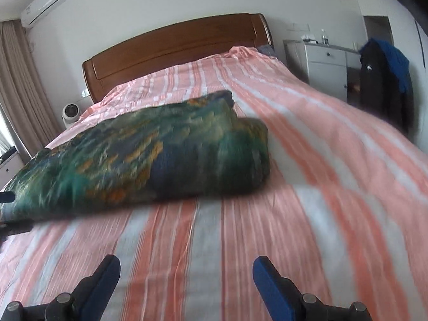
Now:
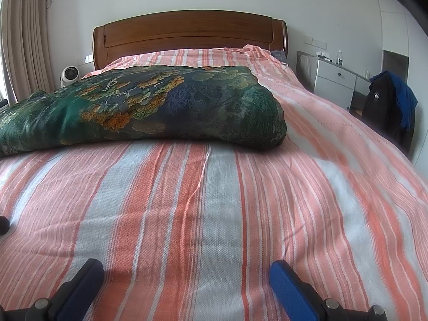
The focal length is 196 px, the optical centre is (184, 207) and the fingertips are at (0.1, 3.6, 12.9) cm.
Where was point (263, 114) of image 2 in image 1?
[239, 165]
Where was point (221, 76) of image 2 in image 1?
[196, 130]
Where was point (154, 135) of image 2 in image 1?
[150, 201]
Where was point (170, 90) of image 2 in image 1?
[153, 161]
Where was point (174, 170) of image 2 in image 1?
[167, 235]
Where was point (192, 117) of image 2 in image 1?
[177, 183]
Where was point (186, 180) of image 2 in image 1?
[177, 243]
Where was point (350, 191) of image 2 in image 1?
[332, 223]
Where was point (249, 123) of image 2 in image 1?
[228, 177]
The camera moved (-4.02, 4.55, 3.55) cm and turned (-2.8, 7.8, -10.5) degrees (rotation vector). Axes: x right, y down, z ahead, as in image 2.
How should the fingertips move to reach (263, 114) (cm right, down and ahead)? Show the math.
Match in image 1: (239, 165)
Lens distortion: too large to triangulate
Depth by eye ~ 17.8 cm
Right of the camera ~ 8.4 cm
Down from the camera ~ -9.9 cm
From the fingertips = (right, down, depth) - fingertips = (8.4, -9.9, 17.8) - (0.1, 3.6, 12.9) = (8.3, -13.5, 4.9) cm
Between the fingers? no
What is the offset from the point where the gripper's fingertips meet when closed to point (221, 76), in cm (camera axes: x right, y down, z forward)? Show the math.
Match in image 1: (196, 130)
Lens distortion: too large to triangulate
Depth by eye ~ 19.1 cm
Right of the camera ~ 4.3 cm
Down from the camera ~ -15.5 cm
From the fingertips = (right, down, depth) - fingertips = (4.3, -15.5, 19.1) - (0.1, 3.6, 12.9) = (4.2, -19.1, 6.2) cm
Between the fingers? no
